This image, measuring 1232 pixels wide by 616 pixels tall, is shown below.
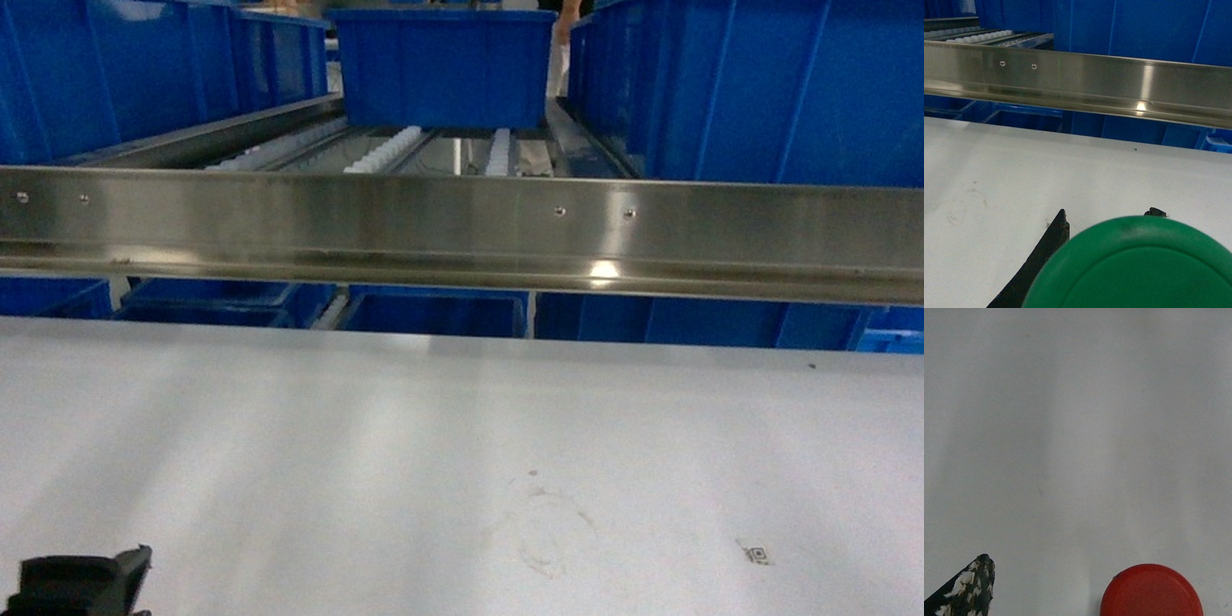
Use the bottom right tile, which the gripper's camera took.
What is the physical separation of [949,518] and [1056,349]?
0.565 feet

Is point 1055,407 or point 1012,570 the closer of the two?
point 1012,570

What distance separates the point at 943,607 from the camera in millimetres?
75

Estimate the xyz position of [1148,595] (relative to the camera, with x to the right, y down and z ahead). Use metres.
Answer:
(0.027, 0.051, 0.125)

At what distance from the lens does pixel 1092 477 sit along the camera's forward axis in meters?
0.24

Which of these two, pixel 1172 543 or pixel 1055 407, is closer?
pixel 1172 543

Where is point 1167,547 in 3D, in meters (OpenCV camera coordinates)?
(0.056, 0.054, 0.206)

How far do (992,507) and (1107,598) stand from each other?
0.409 ft

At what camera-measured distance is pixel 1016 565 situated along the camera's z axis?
0.21 metres

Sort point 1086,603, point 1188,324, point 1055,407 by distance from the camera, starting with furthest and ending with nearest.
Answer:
point 1188,324 > point 1055,407 > point 1086,603

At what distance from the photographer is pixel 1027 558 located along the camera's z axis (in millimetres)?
209

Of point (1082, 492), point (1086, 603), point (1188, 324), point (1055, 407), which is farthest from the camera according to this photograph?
point (1188, 324)

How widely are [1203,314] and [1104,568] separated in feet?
0.86

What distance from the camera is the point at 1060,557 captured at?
208 millimetres

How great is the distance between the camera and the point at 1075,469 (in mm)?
241

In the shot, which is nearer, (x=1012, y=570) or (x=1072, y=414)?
(x=1012, y=570)

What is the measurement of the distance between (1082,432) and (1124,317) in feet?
0.46

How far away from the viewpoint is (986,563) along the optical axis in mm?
94

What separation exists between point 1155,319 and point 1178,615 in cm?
28.3

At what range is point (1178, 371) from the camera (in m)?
0.29

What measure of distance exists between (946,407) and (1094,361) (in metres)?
0.13

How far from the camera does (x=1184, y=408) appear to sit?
26.6cm

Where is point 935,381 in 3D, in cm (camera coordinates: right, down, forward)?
(-11.8, -6.7, 29.8)
